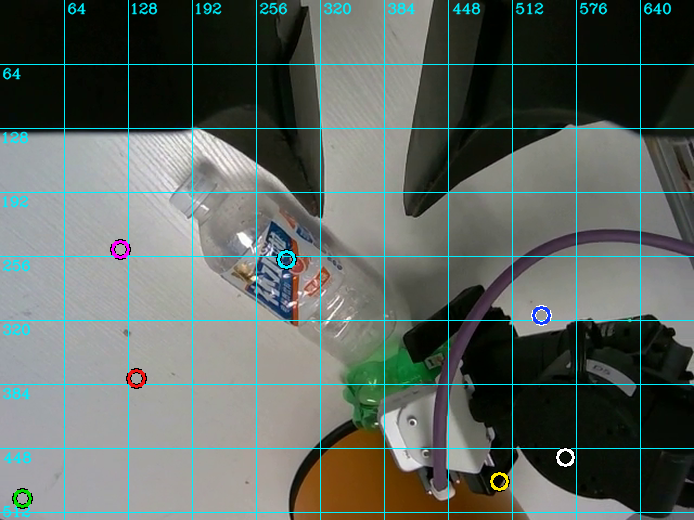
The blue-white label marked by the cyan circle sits 11.8 inches from the camera.
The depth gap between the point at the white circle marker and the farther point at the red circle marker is 6.8 inches.
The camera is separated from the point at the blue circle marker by 18.0 inches.
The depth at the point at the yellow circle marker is 11.9 inches.
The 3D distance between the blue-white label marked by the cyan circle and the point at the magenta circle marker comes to 5.5 inches.
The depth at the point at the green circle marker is 15.1 inches.
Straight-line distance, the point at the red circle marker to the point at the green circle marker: 6.3 inches.
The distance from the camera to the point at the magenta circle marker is 13.0 inches.
